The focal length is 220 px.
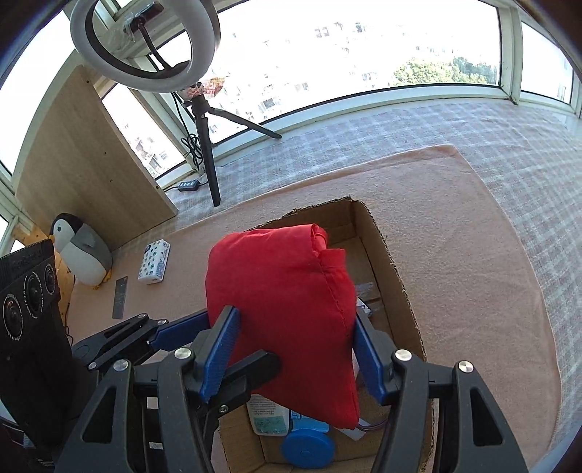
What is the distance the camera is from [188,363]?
0.069 metres

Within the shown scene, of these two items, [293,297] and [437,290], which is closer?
[293,297]

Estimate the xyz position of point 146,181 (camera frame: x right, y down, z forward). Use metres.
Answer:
(-0.277, -0.138, 0.346)

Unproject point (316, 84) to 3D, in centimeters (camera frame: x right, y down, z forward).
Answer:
(5.1, -35.5, 37.6)

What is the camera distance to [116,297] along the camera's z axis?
0.382m

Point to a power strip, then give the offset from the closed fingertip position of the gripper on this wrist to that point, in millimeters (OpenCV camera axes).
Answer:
[189, 186], offset (-224, -183, 310)

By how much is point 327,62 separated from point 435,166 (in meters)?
0.303

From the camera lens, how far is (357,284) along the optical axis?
0.228 meters

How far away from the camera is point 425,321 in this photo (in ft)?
0.623

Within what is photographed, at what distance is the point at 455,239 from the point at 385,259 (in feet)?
0.380

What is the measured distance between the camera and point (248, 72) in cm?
34.0

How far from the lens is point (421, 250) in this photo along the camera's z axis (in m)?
0.224

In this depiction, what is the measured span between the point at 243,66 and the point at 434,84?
1.433 ft

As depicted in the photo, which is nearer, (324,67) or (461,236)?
(461,236)

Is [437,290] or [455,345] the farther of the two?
[437,290]

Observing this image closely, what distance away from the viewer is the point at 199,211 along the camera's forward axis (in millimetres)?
394

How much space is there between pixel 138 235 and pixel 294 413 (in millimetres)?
497

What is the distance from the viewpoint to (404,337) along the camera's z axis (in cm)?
16.2
